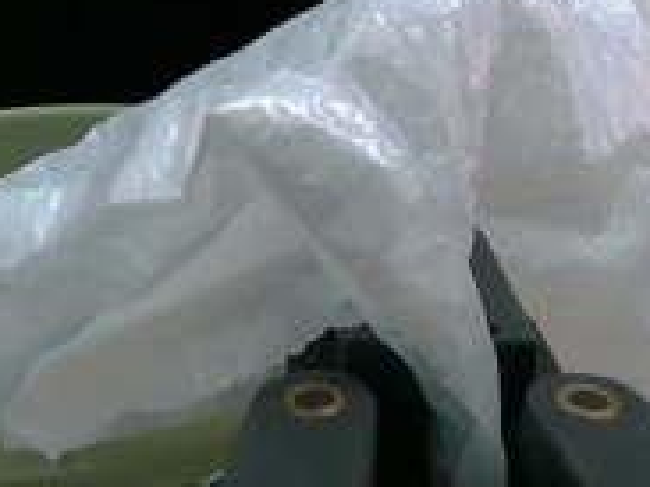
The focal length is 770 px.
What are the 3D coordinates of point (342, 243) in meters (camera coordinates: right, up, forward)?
(0.002, 0.000, 0.080)

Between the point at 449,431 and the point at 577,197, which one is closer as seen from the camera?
the point at 449,431

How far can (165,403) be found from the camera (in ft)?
0.43

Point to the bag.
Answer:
(296,211)

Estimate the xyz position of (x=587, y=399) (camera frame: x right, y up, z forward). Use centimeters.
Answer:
(2.5, -1.5, 7.3)

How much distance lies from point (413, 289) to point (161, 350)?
5.6 cm

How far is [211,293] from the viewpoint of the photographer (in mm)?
110

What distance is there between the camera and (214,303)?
0.11m

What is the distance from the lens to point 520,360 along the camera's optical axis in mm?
82

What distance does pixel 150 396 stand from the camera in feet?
0.43

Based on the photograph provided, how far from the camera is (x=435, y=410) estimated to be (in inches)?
3.20

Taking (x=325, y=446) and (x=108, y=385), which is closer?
(x=325, y=446)

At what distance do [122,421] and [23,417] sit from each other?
19 mm

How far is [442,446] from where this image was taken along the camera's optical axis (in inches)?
3.20

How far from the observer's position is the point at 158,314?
0.12 metres

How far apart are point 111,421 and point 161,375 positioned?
2.0 centimetres

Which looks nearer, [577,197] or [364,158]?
[364,158]
